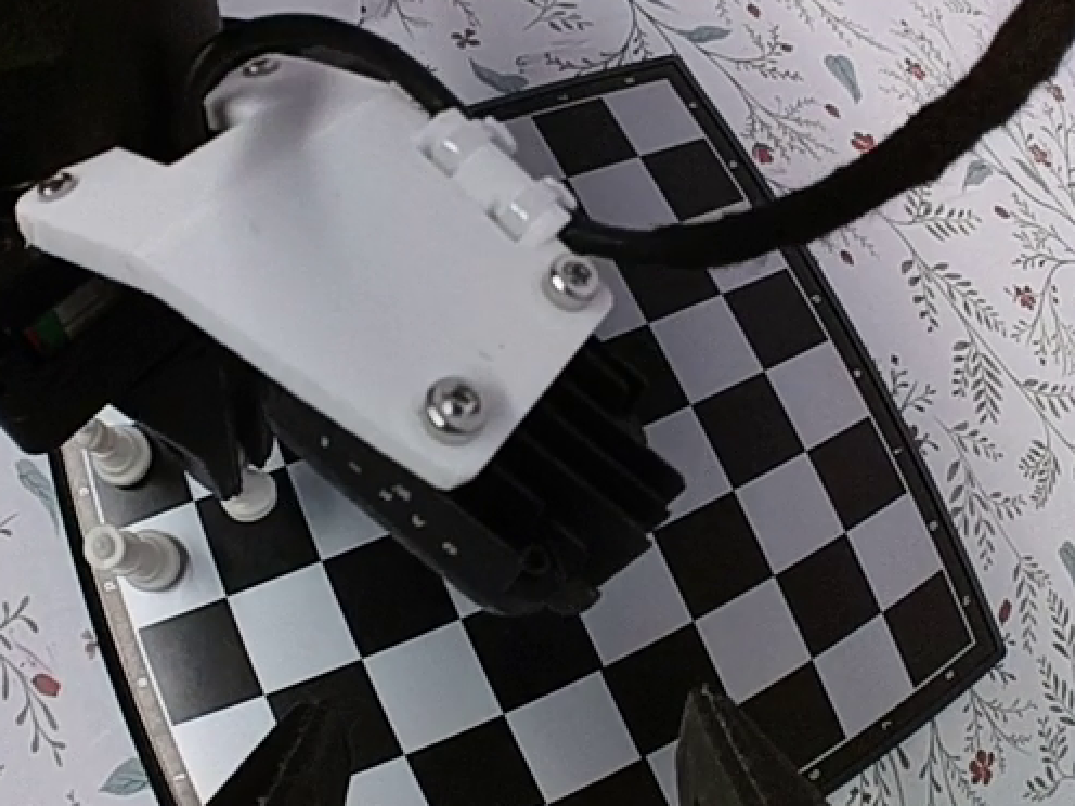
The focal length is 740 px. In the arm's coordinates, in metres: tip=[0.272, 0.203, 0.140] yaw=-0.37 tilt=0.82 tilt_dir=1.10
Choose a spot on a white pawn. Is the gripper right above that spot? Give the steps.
White pawn: pixel (146, 557)
Going straight down, the gripper lands at: (467, 682)
Gap right in the image ≈ -0.092 m
Gap up in the image ≈ 0.032 m
Image right, in the arm's axes = (cos(yaw), sin(yaw)) = (cos(-0.37), sin(-0.37)) = (0.932, -0.362)
Image up, in the arm's axes = (-sin(yaw), cos(yaw)) = (0.362, 0.932)
Move = gap right × image right + gap up × image up = -0.092 × (0.932, -0.362) + 0.032 × (0.362, 0.932) = (-0.074, 0.063) m
Target = tip + move = (0.272, 0.203) + (-0.074, 0.063) = (0.198, 0.266) m
Length of the move = √((-0.074)² + 0.063²) = 0.097 m
Lined up (within 0.02 m)? 0.097 ≥ 0.02, so no
